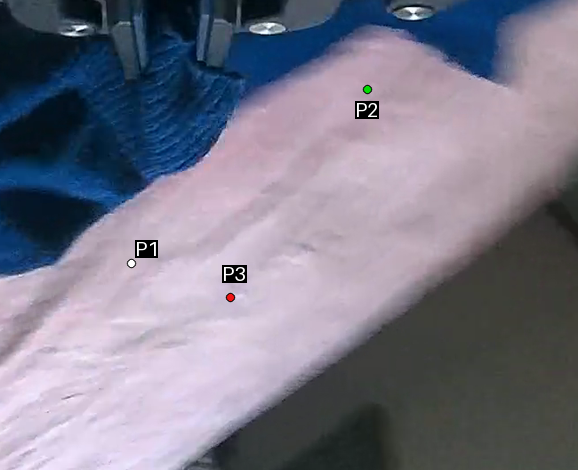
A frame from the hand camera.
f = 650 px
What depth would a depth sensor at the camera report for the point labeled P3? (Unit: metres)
0.407
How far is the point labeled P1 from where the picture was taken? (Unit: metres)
0.299
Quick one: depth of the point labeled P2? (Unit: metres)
0.325
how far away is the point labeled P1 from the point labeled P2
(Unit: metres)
0.143
